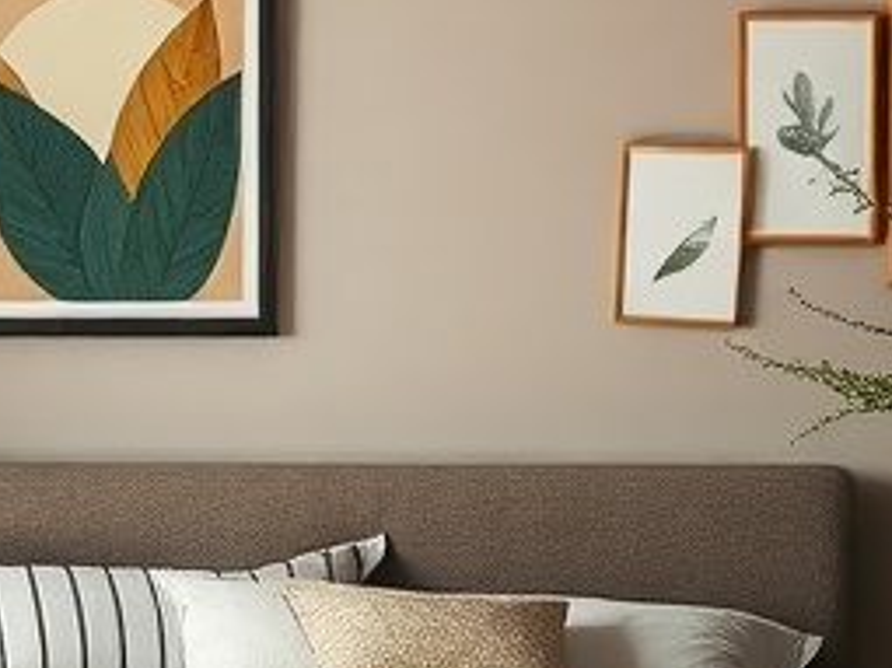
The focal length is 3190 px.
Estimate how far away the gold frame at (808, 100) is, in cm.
514.1
